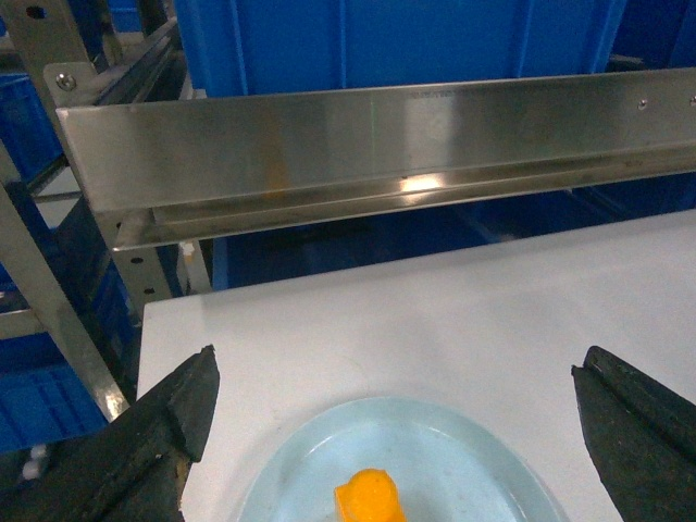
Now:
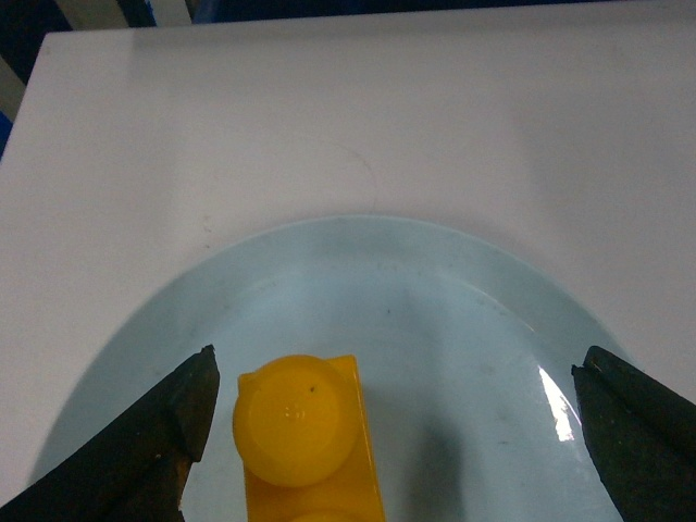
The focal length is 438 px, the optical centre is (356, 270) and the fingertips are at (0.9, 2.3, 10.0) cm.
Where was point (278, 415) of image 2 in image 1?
[366, 493]
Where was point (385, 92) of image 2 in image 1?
[360, 319]
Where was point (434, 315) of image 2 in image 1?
[414, 448]
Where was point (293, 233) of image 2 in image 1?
[332, 414]
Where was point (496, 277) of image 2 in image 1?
[443, 421]
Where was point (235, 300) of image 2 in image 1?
[305, 458]
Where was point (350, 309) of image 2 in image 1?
[368, 452]
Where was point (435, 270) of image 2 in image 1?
[410, 422]
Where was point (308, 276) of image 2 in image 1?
[342, 437]
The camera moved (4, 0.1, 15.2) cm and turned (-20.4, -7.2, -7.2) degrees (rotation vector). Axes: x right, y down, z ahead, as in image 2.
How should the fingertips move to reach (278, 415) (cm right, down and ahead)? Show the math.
Match in image 1: (366, 493)
Lens distortion: small
Corrected for the turn = (366, 493) rotated by (20.4, 7.2, 7.2) degrees = (402, 324)
Parallax in x = 402 − 278 = 124 px
Pixels from centre = 402 − 356 = 46 px
Depth = (focal length × move right − pixels from centre × move ahead) / parallax = (438 × 4 − 46 × 15.2) / 124 = (1752 − 699.2) / 124 = 1052.8 / 124 = 8.5 cm
Right of the camera = (x − centre x) × depth / focal length = (278 − 356) × 8.5 / 438 = -1.5 cm
Down from the camera = (y − centre y) × depth / focal length = (415 − 270) × 8.5 / 438 = 2.8 cm
From the fingertips = (right, down, depth) − fingertips = (-1.5, 2.8, 8.5) − (0.9, 2.3, 10.0) = (-2.4, 0.5, -1.5) cm
Between the fingers? maybe
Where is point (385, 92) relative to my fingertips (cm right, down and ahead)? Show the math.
Match in image 1: (360, 319)
Lens distortion: small
Corrected for the turn = (360, 319) rotated by (20.4, 7.2, 7.2) degrees = (420, 164)
Parallax in y = 164 − 92 = 72 px
Pixels from centre = 164 − 270 = -106 px
Depth = (focal length × move down − pixels from centre × move ahead) / parallax = (438 × 0.1 − (-106) × 15.2) / 72 = (43.8 − (-1611.2)) / 72 = 1655 / 72 = 23.0 cm
Right of the camera = (x − centre x) × depth / focal length = (385 − 356) × 23.0 / 438 = 1.5 cm
Down from the camera = (y − centre y) × depth / focal length = (92 − 270) × 23.0 / 438 = -9.3 cm
From the fingertips = (right, down, depth) − fingertips = (1.5, -9.3, 23.0) − (0.9, 2.3, 10.0) = (0.6, -11.6, 13.0) cm
Between the fingers? no
